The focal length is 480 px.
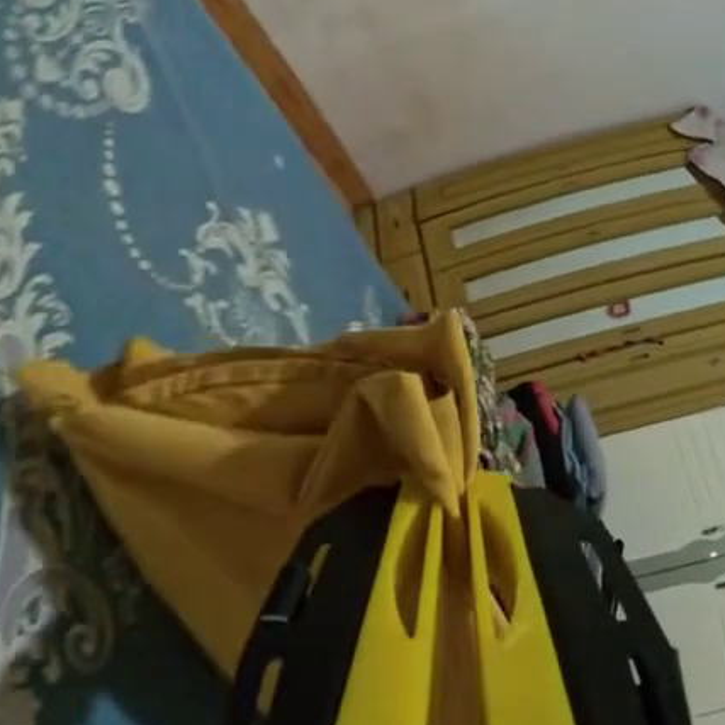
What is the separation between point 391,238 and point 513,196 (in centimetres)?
85.2

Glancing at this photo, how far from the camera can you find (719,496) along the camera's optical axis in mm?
1578

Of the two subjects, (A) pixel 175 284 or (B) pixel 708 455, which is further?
(B) pixel 708 455

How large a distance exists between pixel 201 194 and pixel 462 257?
2414mm

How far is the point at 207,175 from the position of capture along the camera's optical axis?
2.397 ft

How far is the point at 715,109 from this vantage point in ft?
8.454

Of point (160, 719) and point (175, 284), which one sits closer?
point (160, 719)

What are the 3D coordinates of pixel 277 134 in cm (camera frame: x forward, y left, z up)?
(98.7, 19.2, 48.7)

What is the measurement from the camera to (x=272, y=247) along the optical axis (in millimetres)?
864

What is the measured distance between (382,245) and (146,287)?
2813mm

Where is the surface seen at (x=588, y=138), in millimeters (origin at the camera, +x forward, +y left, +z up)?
(2937, -1447, 1632)

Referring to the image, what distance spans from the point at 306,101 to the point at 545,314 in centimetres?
195.8

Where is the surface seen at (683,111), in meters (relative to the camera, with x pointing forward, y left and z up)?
(2.660, -2.066, 1.912)

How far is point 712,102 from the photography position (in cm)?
254.1

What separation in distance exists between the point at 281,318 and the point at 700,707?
81.00 inches

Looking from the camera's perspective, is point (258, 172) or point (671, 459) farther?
point (671, 459)

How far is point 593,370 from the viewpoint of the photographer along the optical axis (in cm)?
220.4

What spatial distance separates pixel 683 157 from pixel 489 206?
4.345ft

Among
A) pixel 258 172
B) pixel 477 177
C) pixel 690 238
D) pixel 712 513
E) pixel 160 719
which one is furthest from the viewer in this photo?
pixel 477 177

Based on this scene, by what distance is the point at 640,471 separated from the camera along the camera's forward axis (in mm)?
1795

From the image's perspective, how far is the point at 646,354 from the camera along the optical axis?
6.947 ft

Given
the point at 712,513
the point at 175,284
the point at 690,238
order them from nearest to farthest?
1. the point at 175,284
2. the point at 712,513
3. the point at 690,238

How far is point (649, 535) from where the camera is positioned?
1652mm
